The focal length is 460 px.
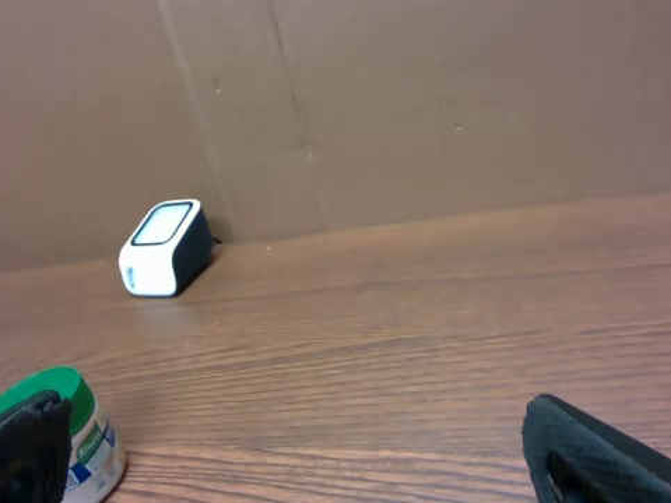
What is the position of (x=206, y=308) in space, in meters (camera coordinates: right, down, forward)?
(-0.152, 0.066, 0.525)

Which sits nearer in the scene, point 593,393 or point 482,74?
point 593,393

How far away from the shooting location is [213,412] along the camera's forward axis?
369 millimetres

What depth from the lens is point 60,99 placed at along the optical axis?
647mm

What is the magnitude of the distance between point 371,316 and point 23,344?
43.7cm

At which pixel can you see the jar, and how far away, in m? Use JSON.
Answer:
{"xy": [94, 449], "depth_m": 0.295}

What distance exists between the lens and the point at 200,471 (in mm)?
318

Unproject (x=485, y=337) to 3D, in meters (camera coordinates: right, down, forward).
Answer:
(0.125, 0.072, 0.386)

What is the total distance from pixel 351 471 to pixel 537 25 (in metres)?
0.482

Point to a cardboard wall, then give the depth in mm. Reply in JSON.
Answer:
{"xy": [425, 97], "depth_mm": 552}

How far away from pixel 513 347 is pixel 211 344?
283 millimetres

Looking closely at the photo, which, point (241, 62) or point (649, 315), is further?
point (241, 62)

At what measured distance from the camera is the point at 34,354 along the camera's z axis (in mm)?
512

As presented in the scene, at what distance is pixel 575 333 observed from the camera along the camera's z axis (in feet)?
1.217

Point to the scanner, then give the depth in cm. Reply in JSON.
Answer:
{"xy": [164, 250], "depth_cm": 55.3}

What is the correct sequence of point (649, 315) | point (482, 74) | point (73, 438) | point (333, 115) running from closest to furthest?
1. point (73, 438)
2. point (649, 315)
3. point (482, 74)
4. point (333, 115)

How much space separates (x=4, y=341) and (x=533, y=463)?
658mm

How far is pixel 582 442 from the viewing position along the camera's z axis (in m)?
0.079

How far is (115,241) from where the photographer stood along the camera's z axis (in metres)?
0.754

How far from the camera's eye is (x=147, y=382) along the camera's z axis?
1.387 ft
